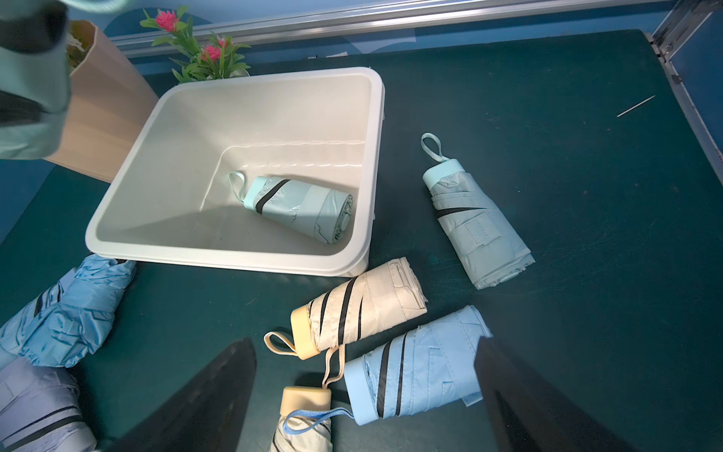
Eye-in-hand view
(1) How far left/right, up/down and in/out from the fingertips is the sky-blue folded umbrella near x=418, y=376?
Solution: 2.3 inches to the right, 6.5 inches down, 4.0 inches forward
(2) How far are the fingers' ends from the cream black-striped folded umbrella near x=363, y=309?
Solution: 7.8 inches
